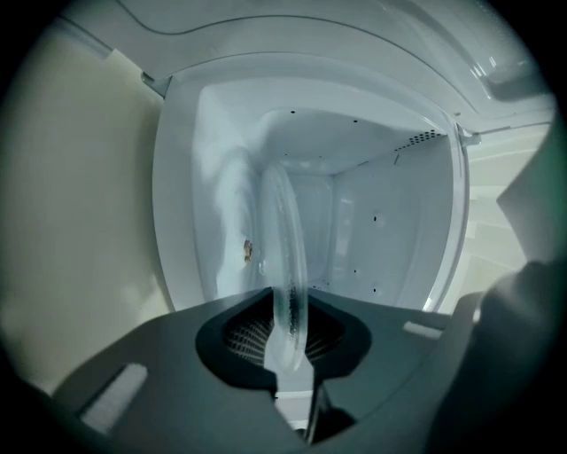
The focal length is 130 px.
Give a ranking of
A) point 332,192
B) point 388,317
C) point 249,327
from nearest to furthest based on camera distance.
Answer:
point 388,317 → point 249,327 → point 332,192

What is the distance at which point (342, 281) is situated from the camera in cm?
28.5

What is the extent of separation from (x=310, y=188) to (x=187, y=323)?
0.31 metres

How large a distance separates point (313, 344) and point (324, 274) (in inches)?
11.50

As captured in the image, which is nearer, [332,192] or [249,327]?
[249,327]

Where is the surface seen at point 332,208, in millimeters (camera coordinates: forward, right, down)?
(319, 122, -41)

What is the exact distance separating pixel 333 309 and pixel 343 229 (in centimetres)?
25.1

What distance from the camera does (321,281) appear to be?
1.132 feet

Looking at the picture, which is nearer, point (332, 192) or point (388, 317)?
point (388, 317)

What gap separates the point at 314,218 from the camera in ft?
1.04

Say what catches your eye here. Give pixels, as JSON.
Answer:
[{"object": "clear turntable plate", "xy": [285, 256]}]

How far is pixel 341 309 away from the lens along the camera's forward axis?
0.211ft

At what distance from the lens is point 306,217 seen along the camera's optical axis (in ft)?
1.03

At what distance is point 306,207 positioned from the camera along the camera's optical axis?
0.31 m

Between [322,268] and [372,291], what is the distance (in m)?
0.16

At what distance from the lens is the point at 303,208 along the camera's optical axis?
31.1 cm

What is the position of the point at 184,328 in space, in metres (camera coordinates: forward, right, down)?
(0.047, -0.048, 0.051)

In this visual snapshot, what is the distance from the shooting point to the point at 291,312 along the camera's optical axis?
3.54 inches
